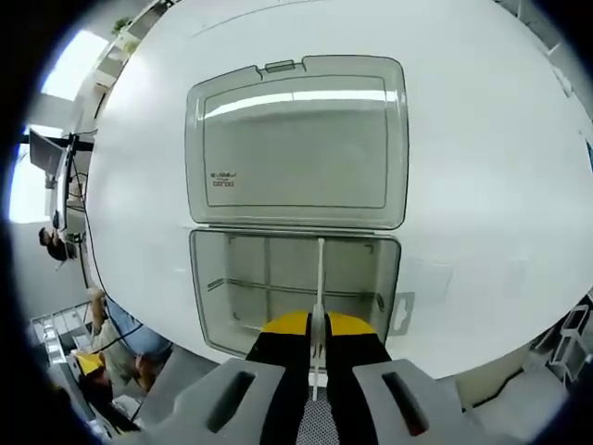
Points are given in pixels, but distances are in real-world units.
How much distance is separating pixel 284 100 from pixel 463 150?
0.179m

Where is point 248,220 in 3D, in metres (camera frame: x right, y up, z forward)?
(-0.048, 0.005, 0.146)

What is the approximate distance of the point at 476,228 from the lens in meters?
0.147

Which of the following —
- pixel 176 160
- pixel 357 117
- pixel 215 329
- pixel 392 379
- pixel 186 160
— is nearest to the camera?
pixel 392 379

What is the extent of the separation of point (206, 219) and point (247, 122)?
0.084m

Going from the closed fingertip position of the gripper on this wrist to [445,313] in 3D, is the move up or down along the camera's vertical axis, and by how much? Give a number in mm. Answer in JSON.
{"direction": "down", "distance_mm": 38}

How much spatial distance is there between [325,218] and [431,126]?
14.6 centimetres

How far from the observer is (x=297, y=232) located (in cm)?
13.7

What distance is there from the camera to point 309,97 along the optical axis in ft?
0.362

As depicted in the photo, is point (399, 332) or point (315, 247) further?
point (315, 247)

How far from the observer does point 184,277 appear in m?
0.202

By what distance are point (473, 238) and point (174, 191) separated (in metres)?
0.345

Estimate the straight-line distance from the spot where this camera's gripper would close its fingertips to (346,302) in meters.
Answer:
0.051

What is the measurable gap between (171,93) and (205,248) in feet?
0.902

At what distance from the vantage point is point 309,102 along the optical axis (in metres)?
0.112

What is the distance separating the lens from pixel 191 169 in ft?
0.442

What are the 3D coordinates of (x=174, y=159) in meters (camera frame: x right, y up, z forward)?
(-0.178, 0.086, 0.198)

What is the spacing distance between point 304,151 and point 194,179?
0.094m

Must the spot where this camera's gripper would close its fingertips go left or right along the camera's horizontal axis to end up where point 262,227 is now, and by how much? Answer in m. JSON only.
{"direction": "left", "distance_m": 0.047}

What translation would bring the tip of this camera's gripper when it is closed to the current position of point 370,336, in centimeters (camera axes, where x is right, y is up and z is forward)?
(1.7, 0.2, -4.8)

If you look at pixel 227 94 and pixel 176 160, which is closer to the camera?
pixel 227 94

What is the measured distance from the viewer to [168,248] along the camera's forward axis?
0.205m

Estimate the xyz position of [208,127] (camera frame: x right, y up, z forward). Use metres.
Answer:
(-0.083, 0.080, 0.127)

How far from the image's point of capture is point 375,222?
126 mm

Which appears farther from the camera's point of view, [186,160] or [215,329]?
[215,329]

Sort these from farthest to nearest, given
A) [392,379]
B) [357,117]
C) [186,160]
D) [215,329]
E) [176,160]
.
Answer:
1. [176,160]
2. [215,329]
3. [186,160]
4. [357,117]
5. [392,379]

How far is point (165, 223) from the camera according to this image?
0.670 ft
